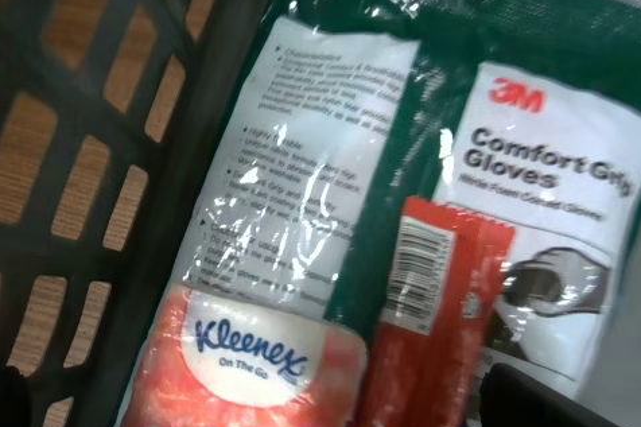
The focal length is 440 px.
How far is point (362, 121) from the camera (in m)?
0.135
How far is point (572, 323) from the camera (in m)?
0.119
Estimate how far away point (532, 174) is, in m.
0.128
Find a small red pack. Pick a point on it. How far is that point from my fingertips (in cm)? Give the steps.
Where the fingertips would meet: at (253, 390), depth ≈ 9.5 cm
Small red pack: at (453, 245), depth ≈ 12.4 cm
Ahead = object depth - fingertip depth = 12.4 - 9.5 = 2.9 cm
Right of the fingertips ≈ 5.7 cm
Down from the fingertips ≈ -3.1 cm
Straight-line distance = √(ahead² + right² + down²) = √(2.9² + 5.7² + (-3.1)²) = 7.1 cm
